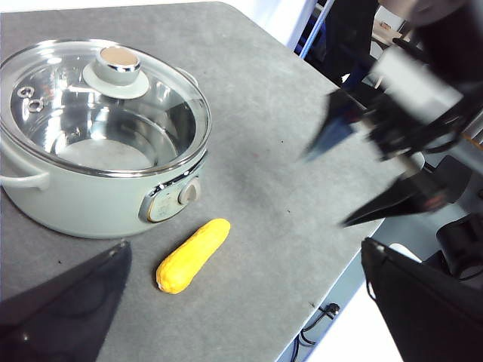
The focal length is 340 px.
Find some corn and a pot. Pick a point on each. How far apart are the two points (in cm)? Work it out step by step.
Corn: at (192, 256), depth: about 42.9 cm
Pot: at (84, 204), depth: about 35.9 cm
Offset in the image plane: about 12.3 cm
Depth offset = 42.9 - 35.9 = 7.0 cm
Total distance = sqrt(offset in the image plane^2 + depth offset^2) = sqrt(12.3^2 + 7.0^2) = 14.2 cm
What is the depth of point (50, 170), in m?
0.328
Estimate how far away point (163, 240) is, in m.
0.467
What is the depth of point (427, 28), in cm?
27.1
